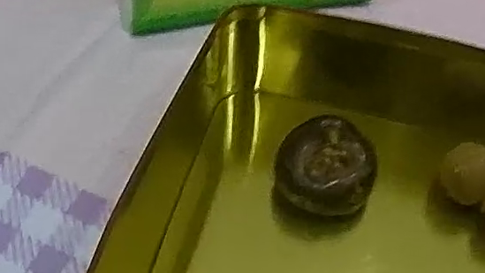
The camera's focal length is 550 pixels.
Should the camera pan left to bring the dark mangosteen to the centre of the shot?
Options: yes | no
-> no
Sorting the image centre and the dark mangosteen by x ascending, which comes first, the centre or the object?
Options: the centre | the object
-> the centre
